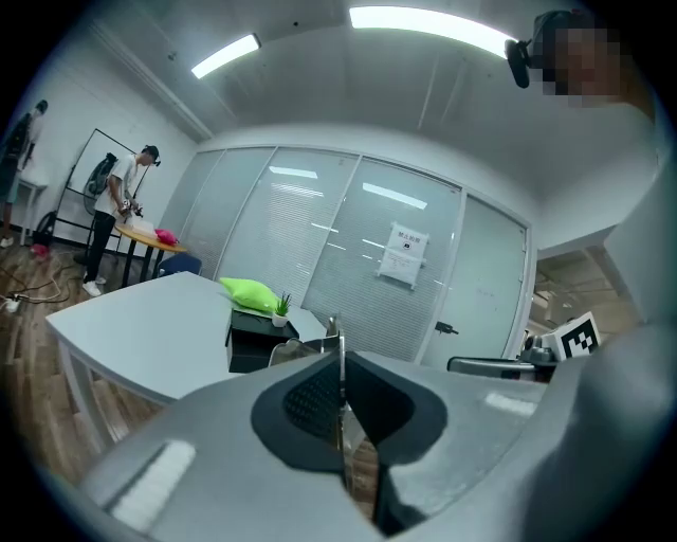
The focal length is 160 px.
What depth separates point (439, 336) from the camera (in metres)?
1.140

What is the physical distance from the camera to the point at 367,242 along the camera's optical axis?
4.339 feet

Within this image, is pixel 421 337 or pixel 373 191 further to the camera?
pixel 373 191

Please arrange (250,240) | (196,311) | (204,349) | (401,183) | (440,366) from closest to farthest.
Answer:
1. (204,349)
2. (196,311)
3. (440,366)
4. (401,183)
5. (250,240)

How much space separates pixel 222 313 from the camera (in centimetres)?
59.4

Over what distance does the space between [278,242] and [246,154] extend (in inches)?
61.52

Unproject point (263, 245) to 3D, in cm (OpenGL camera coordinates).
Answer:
(-74.4, 27.3, -147.1)

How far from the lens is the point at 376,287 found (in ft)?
4.161

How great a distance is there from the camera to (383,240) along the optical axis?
1304 mm

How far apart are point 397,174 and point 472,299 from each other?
1342 mm

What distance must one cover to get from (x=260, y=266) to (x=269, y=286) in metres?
0.221

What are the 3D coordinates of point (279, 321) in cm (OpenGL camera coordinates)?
(-22.6, -18.3, -56.8)

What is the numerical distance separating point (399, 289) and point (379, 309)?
0.229 m

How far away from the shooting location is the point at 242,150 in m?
1.759

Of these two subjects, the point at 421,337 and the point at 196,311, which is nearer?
the point at 196,311

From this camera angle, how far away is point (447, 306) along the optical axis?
3.818 feet

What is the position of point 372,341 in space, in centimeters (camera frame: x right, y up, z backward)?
(26.7, -55.4, -121.7)

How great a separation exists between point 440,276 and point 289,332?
1.220 m

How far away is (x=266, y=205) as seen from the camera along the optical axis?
5.026ft

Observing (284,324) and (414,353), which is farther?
(414,353)

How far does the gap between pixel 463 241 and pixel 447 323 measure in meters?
0.731

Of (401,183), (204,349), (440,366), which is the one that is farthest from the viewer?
(401,183)

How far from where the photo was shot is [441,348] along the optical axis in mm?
1120
